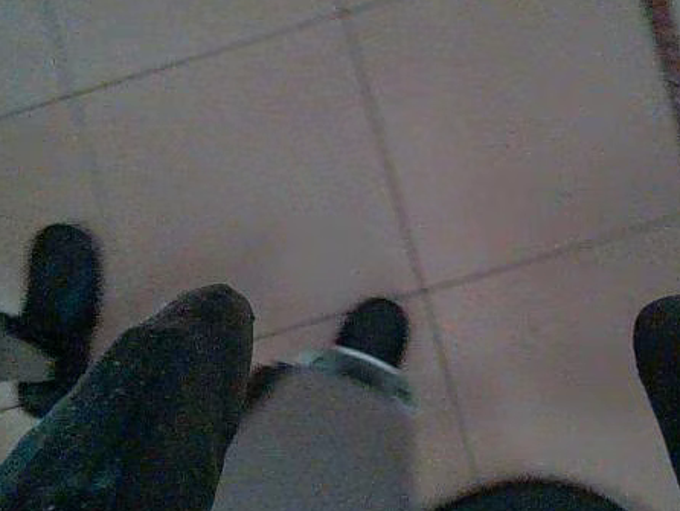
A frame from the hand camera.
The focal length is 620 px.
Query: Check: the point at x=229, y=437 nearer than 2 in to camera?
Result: No
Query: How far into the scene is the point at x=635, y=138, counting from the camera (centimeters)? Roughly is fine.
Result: The point at x=635, y=138 appears at a camera distance of 58 cm.
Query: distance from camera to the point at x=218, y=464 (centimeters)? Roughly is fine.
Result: The z-distance from the camera to the point at x=218, y=464 is 9 cm.
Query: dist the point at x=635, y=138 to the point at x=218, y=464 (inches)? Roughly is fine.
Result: The point at x=635, y=138 and the point at x=218, y=464 sit about 24 in from each other.
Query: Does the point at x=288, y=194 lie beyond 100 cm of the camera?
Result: No
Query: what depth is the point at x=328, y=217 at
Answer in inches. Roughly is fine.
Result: The camera sees the point at x=328, y=217 at a depth of 25 in.
